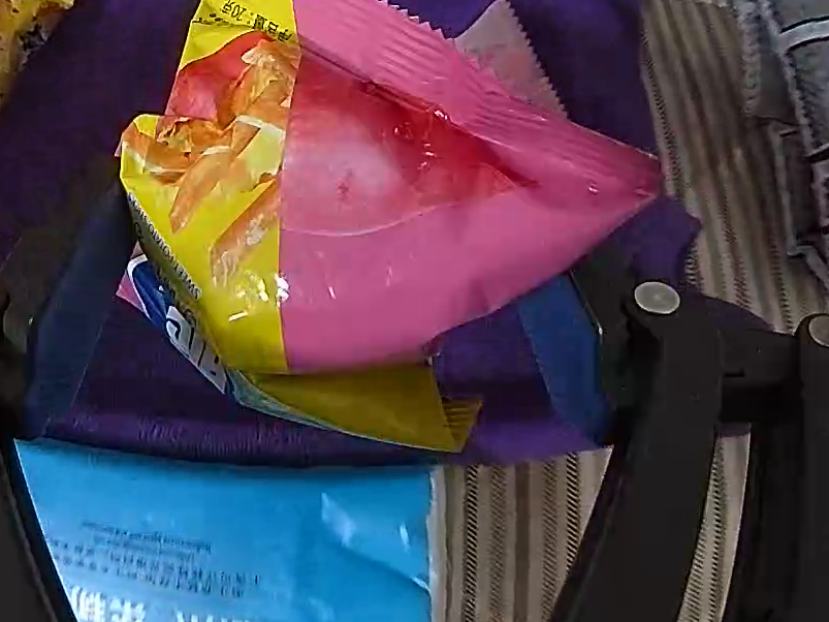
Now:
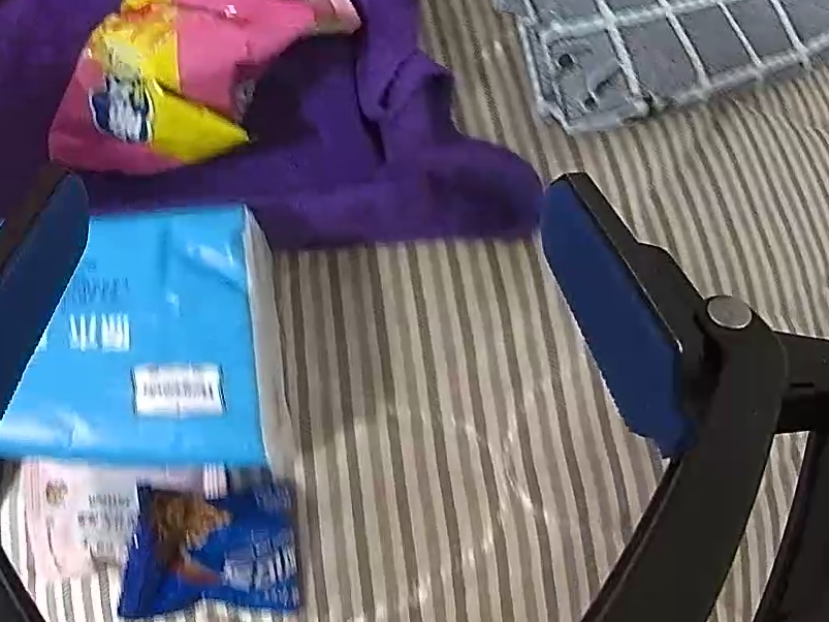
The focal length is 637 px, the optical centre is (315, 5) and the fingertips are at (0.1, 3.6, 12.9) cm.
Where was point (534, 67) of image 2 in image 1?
[788, 194]
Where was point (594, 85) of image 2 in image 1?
out of view
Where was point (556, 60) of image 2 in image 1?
out of view
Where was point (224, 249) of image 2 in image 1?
[398, 534]
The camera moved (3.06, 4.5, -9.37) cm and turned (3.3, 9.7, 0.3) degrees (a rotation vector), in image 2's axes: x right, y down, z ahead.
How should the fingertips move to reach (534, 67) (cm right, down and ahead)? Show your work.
Same point in image 1: (788, 194)
Lens distortion: too large to triangulate
Depth by eye: about 28.1 cm
Right of the camera: about 10.1 cm
Down from the camera: about 2.8 cm
Offset = (right, down, depth) - fingertips = (10.1, 2.8, 28.1) - (0.1, 3.6, 12.9) = (10.0, -0.8, 15.2) cm
Between the fingers? no
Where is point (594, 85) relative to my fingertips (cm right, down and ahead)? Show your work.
Same point in image 1: out of view, so can't triangulate
Depth by eye: about 24.4 cm
Right of the camera: about 11.5 cm
Down from the camera: about 3.3 cm
Offset = (right, down, depth) - fingertips = (11.5, 3.3, 24.4) - (0.1, 3.6, 12.9) = (11.4, -0.3, 11.5) cm
Between the fingers? no
